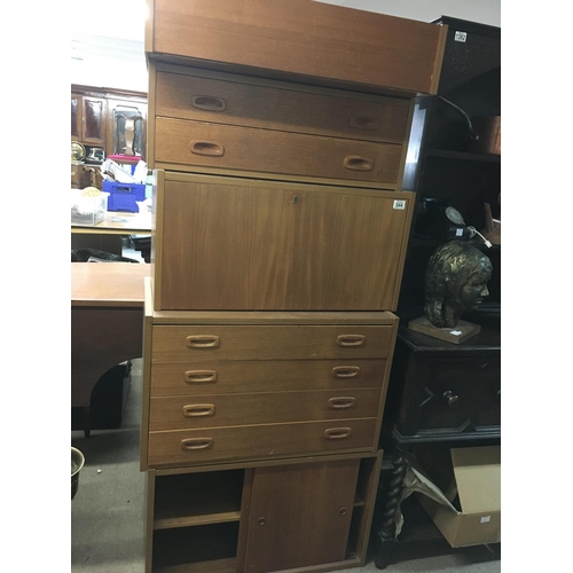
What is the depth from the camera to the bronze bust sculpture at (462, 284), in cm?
147.6
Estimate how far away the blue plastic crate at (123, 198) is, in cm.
370.5
